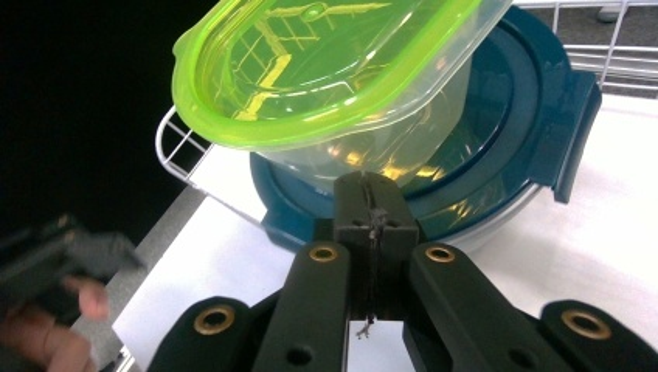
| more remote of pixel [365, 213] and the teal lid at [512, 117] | teal lid at [512, 117] |
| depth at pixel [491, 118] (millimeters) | 141 |
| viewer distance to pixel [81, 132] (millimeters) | 858 |
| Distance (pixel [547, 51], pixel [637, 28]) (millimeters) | 1477 |
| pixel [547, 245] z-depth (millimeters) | 322 |
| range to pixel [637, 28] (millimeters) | 1149 |
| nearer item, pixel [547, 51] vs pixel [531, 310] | pixel [547, 51] |
